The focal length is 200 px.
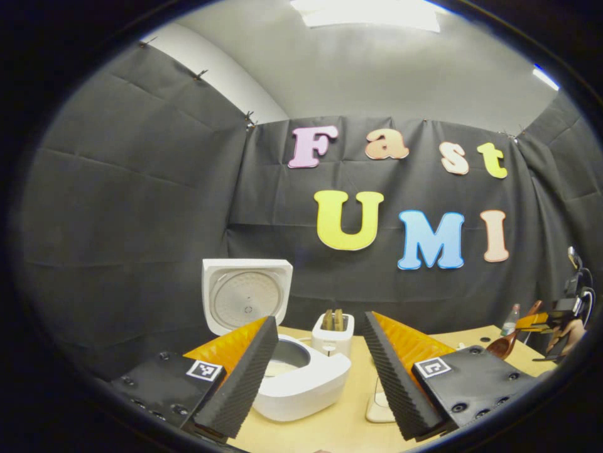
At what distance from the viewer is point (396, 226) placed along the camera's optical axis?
92.5 cm

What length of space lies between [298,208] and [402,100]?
8.500 feet

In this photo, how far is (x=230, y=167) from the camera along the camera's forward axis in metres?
1.289

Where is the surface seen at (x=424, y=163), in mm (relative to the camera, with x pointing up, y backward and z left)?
(419, -944, -702)

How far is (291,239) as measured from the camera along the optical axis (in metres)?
1.090

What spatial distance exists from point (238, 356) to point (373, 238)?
94.3cm

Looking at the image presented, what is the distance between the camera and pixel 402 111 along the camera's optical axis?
2.307 meters

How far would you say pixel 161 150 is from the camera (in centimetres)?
72.9

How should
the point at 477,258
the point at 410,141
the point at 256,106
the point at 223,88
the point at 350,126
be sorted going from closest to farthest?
the point at 477,258
the point at 410,141
the point at 350,126
the point at 223,88
the point at 256,106

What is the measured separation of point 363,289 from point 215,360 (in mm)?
937

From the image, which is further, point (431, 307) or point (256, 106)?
point (256, 106)

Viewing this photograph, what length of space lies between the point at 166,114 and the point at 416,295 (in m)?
1.629

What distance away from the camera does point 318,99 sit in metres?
2.691

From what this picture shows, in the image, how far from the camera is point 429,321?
0.746m

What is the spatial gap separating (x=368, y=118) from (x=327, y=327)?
1403mm

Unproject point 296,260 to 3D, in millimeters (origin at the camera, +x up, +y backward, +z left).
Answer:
(-202, -1046, 26)

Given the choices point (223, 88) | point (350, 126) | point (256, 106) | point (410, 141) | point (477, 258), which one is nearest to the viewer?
point (477, 258)

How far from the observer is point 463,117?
68.88 inches

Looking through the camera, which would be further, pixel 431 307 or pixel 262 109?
pixel 262 109

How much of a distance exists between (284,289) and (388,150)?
1.032 m

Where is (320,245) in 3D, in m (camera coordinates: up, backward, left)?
(-0.109, -1.030, -0.095)

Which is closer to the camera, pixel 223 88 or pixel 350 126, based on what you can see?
pixel 350 126

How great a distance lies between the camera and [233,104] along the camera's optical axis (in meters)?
1.250
